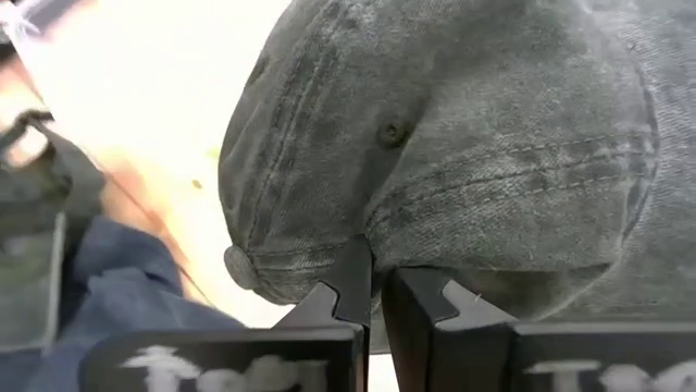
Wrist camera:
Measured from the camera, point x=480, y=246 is 3.0 in away.
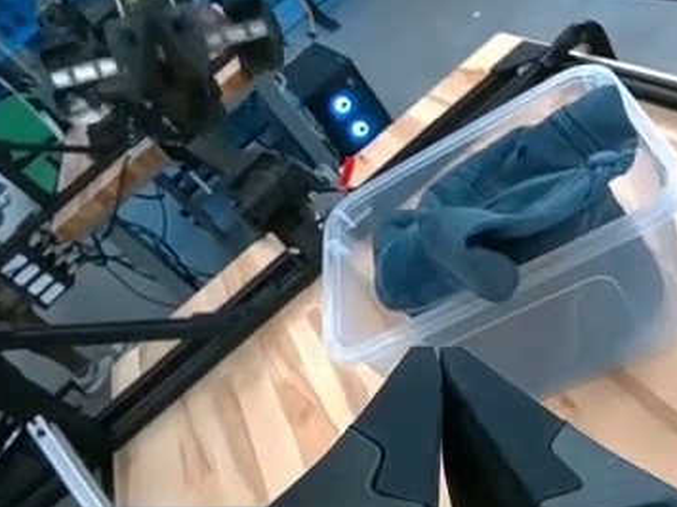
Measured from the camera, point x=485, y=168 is 15.8 in away.
